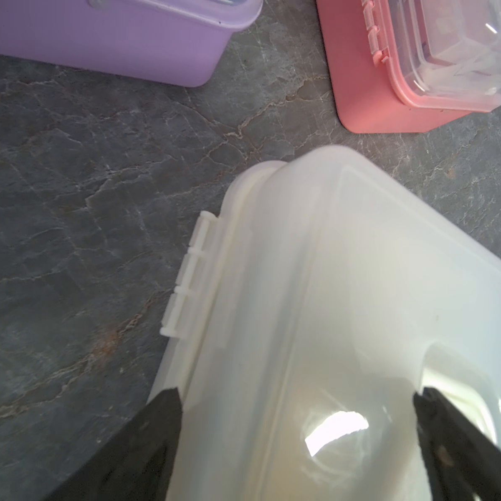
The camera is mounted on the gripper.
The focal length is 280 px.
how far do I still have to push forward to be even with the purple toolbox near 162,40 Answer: 0.108 meters
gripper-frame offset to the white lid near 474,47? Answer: 0.116 meters right, 0.113 meters up, 0.151 meters forward
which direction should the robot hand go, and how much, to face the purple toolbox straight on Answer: 0.066 meters left, 0.111 meters up
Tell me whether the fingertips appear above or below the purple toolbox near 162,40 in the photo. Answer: below
